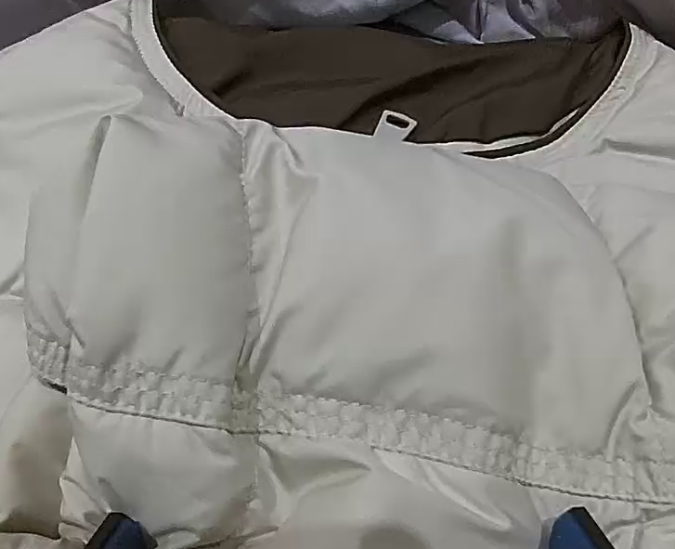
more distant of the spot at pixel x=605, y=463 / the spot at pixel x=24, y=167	The spot at pixel x=24, y=167.
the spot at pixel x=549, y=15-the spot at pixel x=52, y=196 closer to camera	The spot at pixel x=52, y=196.
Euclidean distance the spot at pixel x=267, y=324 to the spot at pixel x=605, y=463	74 mm.
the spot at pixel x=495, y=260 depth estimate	115 mm.
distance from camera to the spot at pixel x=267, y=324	110 mm.
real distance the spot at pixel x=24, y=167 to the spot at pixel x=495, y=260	149 mm.
